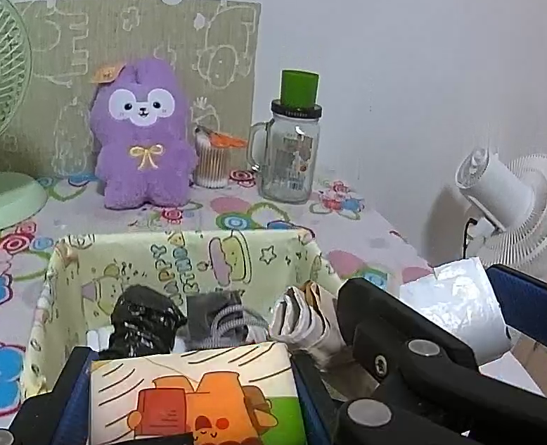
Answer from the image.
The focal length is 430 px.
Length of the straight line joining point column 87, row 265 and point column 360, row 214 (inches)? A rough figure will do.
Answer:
Approximately 17 in
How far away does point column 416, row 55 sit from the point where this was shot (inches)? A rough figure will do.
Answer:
Approximately 30 in
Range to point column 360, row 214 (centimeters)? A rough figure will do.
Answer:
Approximately 64 cm
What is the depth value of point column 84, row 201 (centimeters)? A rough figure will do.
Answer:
Approximately 57 cm
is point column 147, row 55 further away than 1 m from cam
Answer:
No
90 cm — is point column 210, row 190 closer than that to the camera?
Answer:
Yes
